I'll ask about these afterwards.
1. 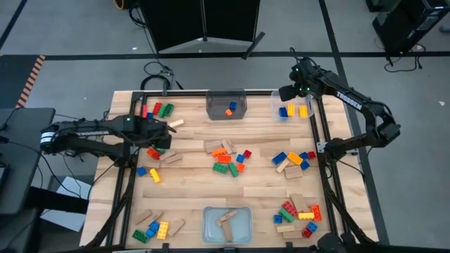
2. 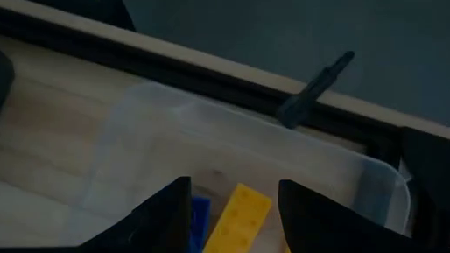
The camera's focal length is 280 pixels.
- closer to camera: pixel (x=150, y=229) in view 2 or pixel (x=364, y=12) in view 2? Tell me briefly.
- Should be pixel (x=150, y=229) in view 2.
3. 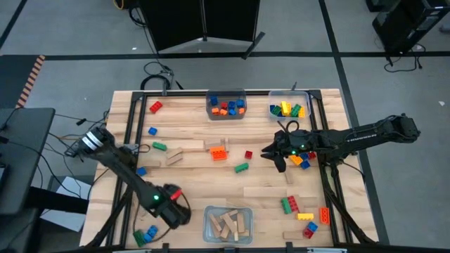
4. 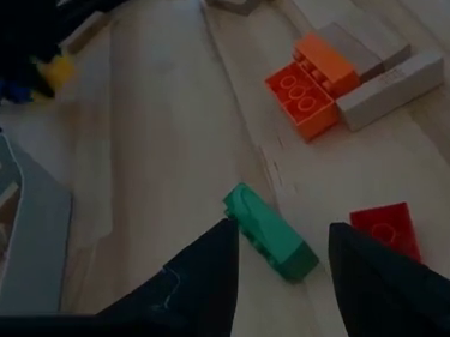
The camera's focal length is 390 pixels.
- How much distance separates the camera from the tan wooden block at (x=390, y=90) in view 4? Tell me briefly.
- Roughly 26.1 cm from the viewpoint.
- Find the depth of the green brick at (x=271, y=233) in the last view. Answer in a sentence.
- That's 22.6 cm.
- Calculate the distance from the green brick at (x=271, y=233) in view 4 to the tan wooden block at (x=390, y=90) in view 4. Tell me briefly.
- Roughly 13.0 cm in a straight line.
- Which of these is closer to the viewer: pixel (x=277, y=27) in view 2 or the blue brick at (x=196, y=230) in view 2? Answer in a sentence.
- Pretty sure it's the blue brick at (x=196, y=230) in view 2.
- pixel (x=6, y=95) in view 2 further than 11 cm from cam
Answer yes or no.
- yes
